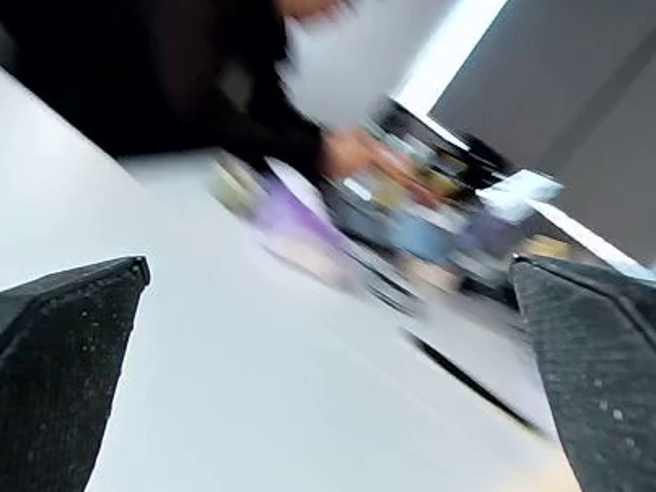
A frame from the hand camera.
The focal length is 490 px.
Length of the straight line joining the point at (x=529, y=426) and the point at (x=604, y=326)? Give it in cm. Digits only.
69.4
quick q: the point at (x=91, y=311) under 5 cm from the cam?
No.
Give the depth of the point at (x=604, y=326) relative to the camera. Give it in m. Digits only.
0.071
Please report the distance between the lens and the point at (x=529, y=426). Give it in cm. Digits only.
68.2
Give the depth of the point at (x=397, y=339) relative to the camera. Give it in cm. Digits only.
65.3
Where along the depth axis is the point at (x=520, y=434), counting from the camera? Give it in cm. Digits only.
64.0
